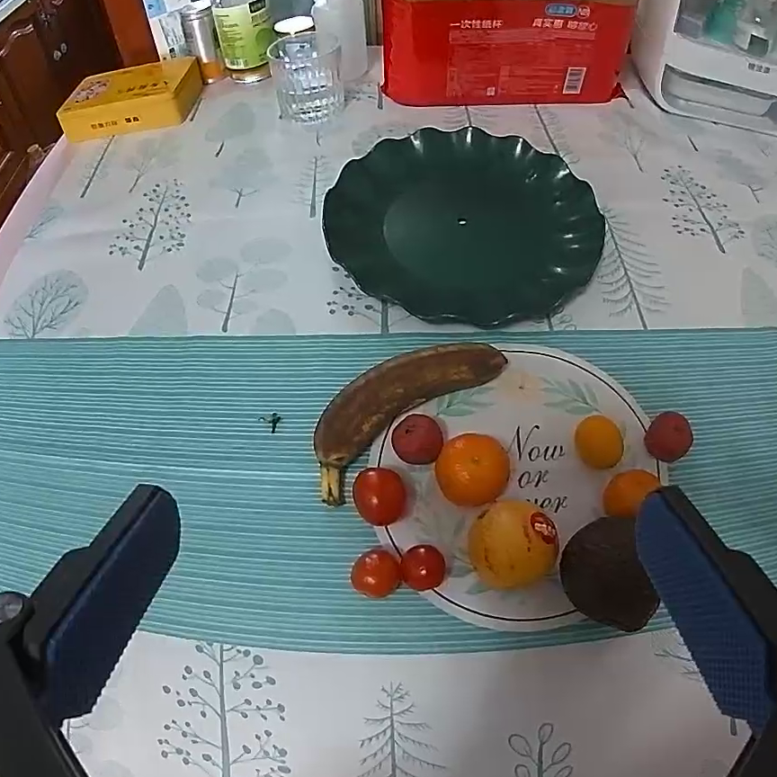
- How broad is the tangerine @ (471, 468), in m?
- Roughly 0.046 m
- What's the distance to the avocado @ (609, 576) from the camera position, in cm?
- Roughly 26.3 cm
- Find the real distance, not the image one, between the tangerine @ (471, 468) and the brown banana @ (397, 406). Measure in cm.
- Roughly 6.7 cm
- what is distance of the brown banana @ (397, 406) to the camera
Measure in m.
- Roughly 0.357 m
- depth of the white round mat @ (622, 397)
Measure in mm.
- Roughly 381 mm
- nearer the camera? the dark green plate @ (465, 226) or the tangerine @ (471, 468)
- The tangerine
